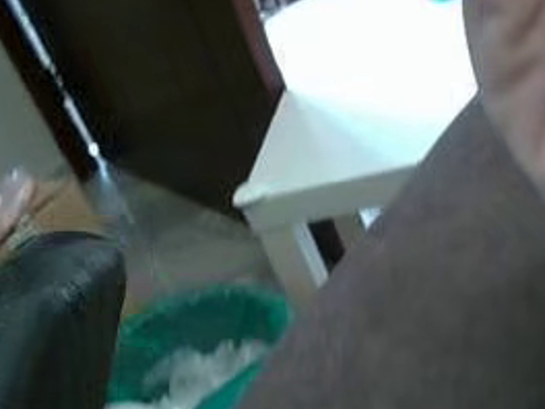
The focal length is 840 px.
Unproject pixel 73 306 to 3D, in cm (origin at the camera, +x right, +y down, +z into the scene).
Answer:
(-2.0, 1.0, 8.4)

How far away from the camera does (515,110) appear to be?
237 mm

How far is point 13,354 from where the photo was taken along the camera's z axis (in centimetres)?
7.0

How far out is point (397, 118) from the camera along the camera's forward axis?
3.422 feet

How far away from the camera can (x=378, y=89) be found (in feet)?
3.695

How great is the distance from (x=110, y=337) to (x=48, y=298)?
0.023 metres

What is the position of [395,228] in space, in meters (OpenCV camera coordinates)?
(0.066, 0.012, 0.447)

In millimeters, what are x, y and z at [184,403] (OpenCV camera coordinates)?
(-102, 230, 973)

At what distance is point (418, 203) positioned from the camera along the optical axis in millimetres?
460

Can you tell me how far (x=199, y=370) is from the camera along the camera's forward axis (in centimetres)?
100.5

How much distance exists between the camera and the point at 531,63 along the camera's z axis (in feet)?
0.741

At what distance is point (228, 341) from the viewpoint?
102.4 centimetres

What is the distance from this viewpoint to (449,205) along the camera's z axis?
1.457ft
